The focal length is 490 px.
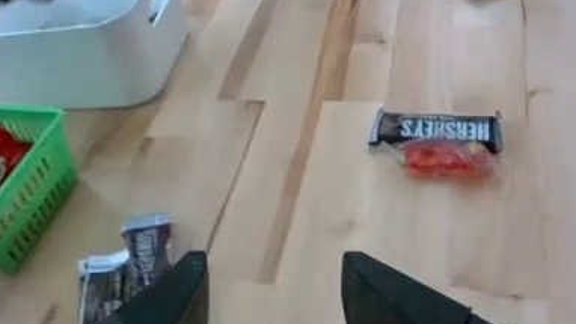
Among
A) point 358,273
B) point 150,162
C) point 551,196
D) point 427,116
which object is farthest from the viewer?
point 150,162

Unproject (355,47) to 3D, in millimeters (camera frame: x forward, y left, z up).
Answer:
(409, -53, 92)

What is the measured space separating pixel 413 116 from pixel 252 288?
6.05 inches

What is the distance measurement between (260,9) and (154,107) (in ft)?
0.508

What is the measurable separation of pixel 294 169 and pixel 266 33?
6.81 inches

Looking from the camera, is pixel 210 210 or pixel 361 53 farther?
pixel 361 53

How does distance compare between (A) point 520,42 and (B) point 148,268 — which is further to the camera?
(A) point 520,42

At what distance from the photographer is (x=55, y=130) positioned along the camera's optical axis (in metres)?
0.304

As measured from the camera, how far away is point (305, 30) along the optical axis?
437 mm

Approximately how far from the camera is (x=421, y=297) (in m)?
0.083

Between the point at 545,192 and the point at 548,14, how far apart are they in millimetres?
182

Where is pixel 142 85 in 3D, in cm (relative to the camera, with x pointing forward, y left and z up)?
(38.8, 11.8, 6.2)

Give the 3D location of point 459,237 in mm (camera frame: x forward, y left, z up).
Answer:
(271, -90, -41)

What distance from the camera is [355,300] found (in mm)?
97

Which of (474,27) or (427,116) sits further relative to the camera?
(474,27)

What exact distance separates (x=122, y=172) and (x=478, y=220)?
0.772 ft

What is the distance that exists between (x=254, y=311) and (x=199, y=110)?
7.18 inches

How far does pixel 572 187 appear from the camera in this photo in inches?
11.20

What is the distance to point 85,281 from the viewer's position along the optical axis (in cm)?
27.4

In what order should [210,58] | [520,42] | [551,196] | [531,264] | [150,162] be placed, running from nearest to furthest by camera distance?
[531,264]
[551,196]
[150,162]
[520,42]
[210,58]

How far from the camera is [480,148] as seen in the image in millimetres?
299

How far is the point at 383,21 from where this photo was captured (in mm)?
429

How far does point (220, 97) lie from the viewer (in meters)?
0.389
